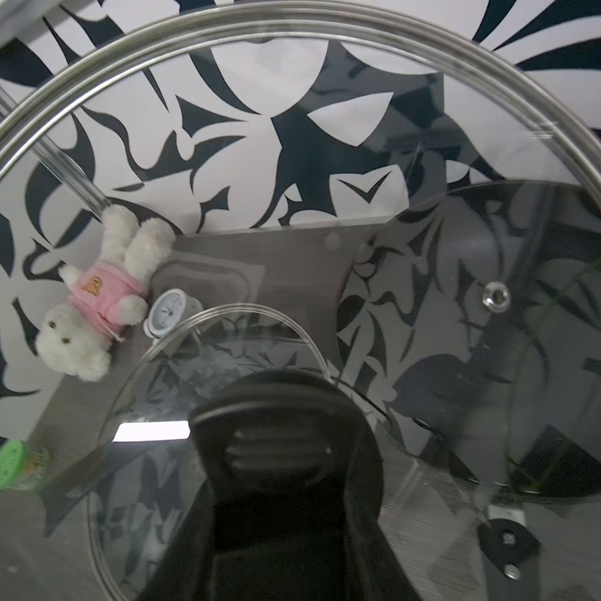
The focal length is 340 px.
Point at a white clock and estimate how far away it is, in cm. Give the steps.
Location: (174, 305)
Endpoints: (143, 328), (190, 296)
Apparent size = √((190 − 143)² + (328 − 296)²) = 57 px
Real size ≈ 9.8 cm
Depth = focal length × real size ÷ apparent size = 340 × 9.8 ÷ 57 = 58.5 cm
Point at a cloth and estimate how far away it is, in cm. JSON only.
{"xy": [103, 284], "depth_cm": 60.9}
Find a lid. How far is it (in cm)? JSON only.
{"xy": [7, 464], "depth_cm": 52.1}
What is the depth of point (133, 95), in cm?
52.3
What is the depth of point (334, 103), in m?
0.445
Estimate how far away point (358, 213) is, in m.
0.577
